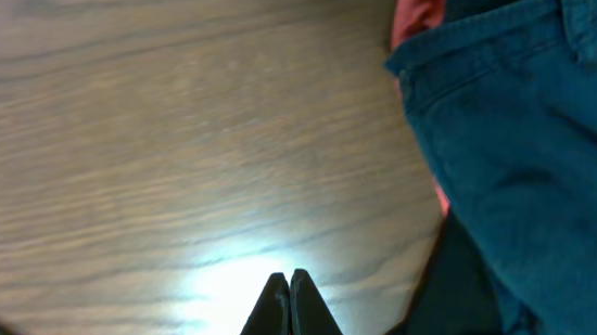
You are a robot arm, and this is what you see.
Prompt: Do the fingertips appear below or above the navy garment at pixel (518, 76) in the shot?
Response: Below

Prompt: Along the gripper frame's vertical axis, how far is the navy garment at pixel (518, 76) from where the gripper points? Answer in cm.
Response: 4.4 centimetres up

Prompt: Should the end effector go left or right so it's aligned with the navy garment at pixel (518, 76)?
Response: Right

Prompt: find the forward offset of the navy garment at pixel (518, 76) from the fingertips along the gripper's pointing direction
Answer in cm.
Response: 9.2 centimetres

